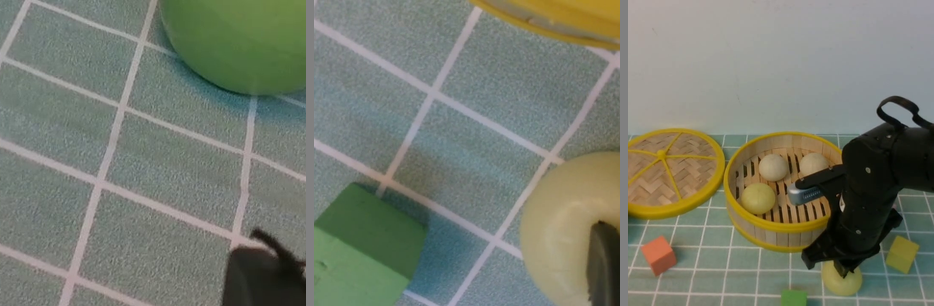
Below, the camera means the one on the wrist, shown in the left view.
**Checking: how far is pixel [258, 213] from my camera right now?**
12.0 inches.

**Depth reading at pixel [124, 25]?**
13.5 inches.

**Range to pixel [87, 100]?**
12.2 inches.

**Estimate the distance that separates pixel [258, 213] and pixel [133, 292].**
2.4 inches.

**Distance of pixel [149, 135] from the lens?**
12.2 inches.

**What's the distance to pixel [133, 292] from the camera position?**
10.4 inches.

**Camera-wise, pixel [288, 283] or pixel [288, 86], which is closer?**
Pixel [288, 283].

